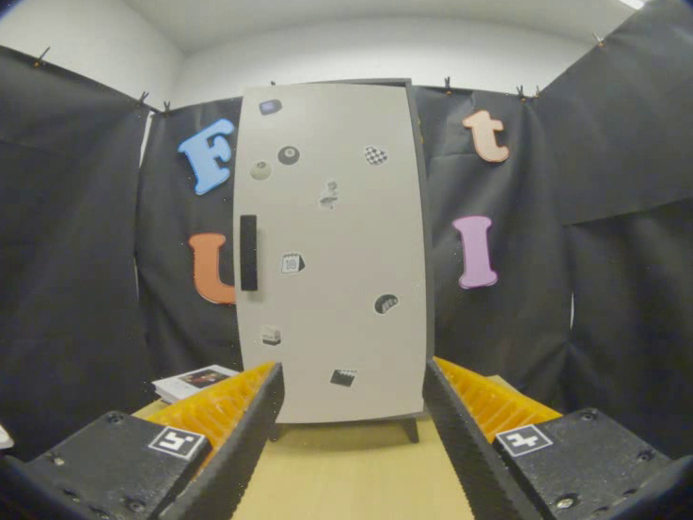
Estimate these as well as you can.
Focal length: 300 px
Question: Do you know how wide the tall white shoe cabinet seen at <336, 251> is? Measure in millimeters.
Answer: 287 millimeters

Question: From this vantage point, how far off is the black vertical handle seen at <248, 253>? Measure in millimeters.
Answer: 431 millimeters

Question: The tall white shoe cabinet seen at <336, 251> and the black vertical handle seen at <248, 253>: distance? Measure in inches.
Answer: 5.1 inches

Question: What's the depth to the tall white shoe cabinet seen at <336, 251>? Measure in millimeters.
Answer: 438 millimeters

